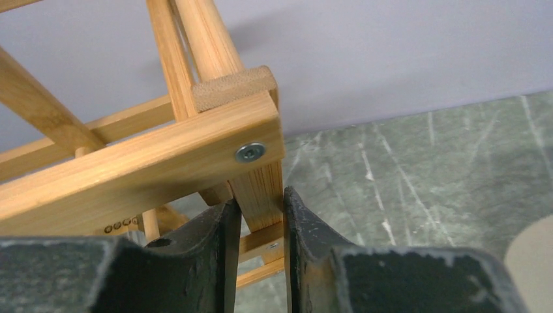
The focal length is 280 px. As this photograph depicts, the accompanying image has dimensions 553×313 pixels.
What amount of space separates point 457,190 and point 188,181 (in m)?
0.40

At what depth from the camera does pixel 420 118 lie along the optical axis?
17.42 inches

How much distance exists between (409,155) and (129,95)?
394 mm

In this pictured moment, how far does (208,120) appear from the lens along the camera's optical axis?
0.257ft

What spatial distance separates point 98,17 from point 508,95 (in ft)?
1.88

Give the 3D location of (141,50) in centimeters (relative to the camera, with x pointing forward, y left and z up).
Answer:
(30.2, 14.5, 11.7)

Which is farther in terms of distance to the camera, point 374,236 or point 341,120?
point 341,120

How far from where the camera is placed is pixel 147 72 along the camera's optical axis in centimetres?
32.7

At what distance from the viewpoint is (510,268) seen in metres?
0.28

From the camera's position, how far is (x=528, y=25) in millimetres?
338

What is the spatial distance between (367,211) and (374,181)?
4.6 cm

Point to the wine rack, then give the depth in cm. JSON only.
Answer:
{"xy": [163, 163], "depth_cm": 7.7}

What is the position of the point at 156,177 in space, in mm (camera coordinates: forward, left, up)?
(81, 34, -6)

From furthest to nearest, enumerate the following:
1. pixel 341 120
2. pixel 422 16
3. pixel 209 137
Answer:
pixel 341 120 > pixel 422 16 > pixel 209 137

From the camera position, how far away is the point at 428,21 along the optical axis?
12.46 inches

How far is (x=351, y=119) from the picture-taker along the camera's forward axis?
45.2 cm

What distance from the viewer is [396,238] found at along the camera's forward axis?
0.36m

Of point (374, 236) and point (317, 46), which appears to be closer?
point (317, 46)
